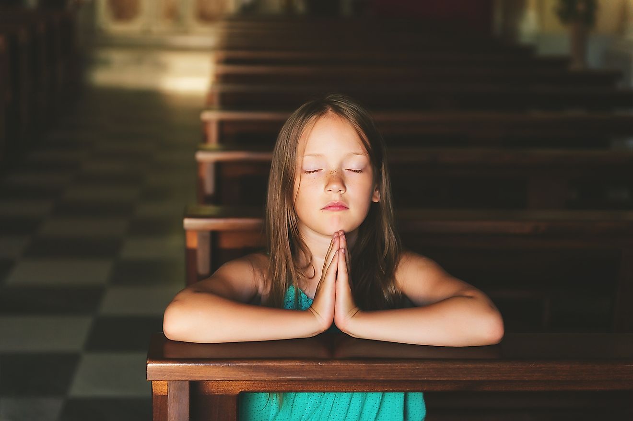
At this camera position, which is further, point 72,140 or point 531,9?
point 531,9

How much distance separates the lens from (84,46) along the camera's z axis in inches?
406

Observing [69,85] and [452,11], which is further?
[452,11]

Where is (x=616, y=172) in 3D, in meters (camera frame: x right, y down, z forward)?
(1.03, -0.13, 2.79)

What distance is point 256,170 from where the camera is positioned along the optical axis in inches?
102

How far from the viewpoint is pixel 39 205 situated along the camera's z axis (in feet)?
14.5

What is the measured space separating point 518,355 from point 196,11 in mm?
11644

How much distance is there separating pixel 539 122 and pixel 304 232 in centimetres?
199

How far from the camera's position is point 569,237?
188 cm

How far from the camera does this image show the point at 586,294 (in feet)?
6.78

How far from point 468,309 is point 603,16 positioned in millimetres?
5992

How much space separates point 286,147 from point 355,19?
7.67m

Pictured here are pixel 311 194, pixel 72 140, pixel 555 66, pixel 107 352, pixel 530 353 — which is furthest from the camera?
pixel 72 140

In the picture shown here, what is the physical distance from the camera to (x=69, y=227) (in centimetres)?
407

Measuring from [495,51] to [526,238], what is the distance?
3.87m

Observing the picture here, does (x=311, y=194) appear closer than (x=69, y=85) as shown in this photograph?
Yes

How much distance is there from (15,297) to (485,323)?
7.81ft

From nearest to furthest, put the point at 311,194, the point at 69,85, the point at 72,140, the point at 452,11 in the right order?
the point at 311,194 → the point at 72,140 → the point at 69,85 → the point at 452,11

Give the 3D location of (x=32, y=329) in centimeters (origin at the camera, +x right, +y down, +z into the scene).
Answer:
(-97, 41, 278)

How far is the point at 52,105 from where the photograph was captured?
6.70m

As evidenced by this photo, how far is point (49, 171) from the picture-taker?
5.15 m

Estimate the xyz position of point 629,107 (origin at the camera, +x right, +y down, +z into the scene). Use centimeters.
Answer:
(149, -49, 386)

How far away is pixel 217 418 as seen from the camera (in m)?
1.07
